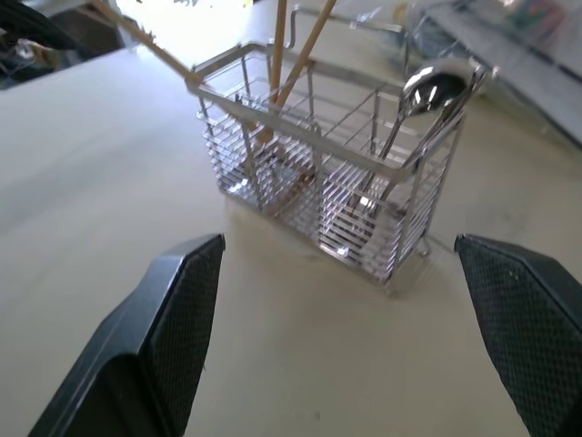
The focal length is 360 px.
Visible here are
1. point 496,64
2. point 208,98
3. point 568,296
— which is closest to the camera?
point 568,296

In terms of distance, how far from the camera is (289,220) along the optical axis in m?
0.362

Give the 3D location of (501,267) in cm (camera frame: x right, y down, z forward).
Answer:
(4.8, 1.1, 7.9)

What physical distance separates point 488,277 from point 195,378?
0.231 feet

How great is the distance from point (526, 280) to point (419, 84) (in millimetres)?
208

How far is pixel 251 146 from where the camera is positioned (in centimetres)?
31.7

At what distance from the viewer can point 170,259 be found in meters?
0.075

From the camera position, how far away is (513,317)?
0.074 m

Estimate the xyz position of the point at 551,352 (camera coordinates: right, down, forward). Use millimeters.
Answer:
(47, 24, 63)

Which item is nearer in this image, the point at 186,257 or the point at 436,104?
the point at 186,257

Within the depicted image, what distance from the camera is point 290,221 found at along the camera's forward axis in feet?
1.184

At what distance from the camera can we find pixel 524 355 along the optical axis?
0.070m

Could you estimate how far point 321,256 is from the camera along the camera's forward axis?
0.332 m

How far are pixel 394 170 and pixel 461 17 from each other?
41.7 centimetres

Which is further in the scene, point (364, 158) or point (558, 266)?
point (364, 158)

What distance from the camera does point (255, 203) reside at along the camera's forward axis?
380 millimetres

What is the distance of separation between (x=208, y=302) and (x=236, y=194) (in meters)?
0.309

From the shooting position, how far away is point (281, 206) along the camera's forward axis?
37.5 cm

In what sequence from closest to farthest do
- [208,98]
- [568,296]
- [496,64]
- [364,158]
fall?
[568,296] < [364,158] < [208,98] < [496,64]

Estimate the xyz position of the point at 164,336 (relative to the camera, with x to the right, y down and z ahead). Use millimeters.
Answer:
(-21, 20, 61)

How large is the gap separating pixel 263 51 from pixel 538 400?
309mm

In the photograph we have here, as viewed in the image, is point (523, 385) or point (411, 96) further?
point (411, 96)

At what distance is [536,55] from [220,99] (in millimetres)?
425
